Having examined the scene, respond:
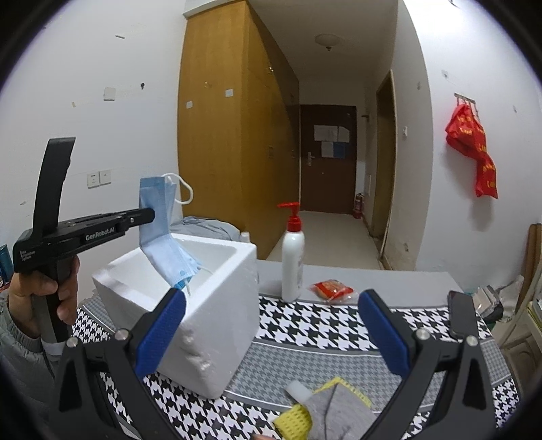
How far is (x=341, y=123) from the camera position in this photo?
3231 mm

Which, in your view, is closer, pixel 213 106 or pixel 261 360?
pixel 261 360

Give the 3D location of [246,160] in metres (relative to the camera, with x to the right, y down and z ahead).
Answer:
(-0.188, -0.515, 1.459)

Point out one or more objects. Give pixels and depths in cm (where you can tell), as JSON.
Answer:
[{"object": "houndstooth cloth", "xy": [322, 325], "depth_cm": 34.2}, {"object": "foam box", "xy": [217, 305], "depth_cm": 19.7}, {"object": "black phone", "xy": [461, 315]}, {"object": "white pump bottle", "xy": [293, 261], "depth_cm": 37.7}, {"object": "mask", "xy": [159, 217], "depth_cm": 23.7}, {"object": "red packet", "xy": [332, 289], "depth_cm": 40.7}]

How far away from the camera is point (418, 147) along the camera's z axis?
1.116 metres

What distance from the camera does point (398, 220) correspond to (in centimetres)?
162.5

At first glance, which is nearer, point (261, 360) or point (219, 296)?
point (219, 296)

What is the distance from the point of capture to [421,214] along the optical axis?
1129mm

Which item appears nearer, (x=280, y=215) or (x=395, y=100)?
(x=395, y=100)

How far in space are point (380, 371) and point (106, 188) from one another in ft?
4.647

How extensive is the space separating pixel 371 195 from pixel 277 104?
1.846 metres

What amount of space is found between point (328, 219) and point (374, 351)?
3326 millimetres

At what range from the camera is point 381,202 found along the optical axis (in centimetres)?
247.2

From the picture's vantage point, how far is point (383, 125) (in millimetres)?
2114

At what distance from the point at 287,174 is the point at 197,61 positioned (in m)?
1.938

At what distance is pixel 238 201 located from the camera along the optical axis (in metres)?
1.505

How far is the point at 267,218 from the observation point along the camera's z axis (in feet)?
6.933

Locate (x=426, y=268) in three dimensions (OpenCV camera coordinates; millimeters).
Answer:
(1083, 266, 1133)
